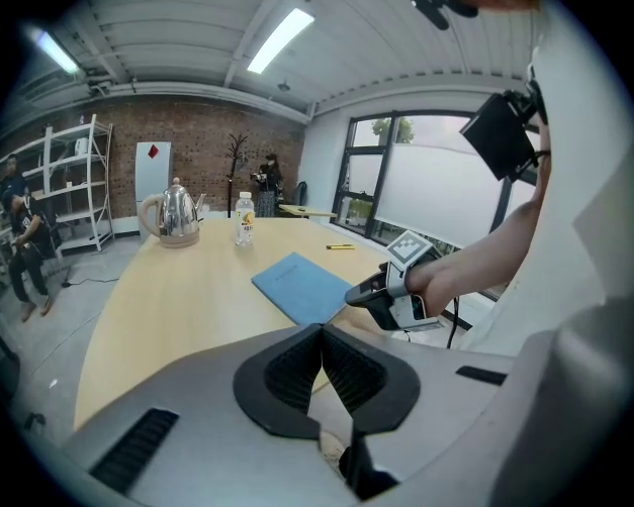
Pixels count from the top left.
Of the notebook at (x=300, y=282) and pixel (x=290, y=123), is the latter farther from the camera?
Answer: Yes.
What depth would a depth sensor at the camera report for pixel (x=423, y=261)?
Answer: 204 millimeters.
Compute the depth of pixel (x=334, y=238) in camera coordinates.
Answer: 845 millimeters.
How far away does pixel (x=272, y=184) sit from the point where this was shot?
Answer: 2587 millimeters.
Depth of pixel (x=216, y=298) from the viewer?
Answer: 283 millimeters.
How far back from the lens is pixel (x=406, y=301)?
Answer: 193 millimeters.
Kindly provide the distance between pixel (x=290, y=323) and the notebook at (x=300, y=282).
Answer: 106 millimeters.
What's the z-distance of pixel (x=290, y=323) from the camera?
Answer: 270 millimeters.
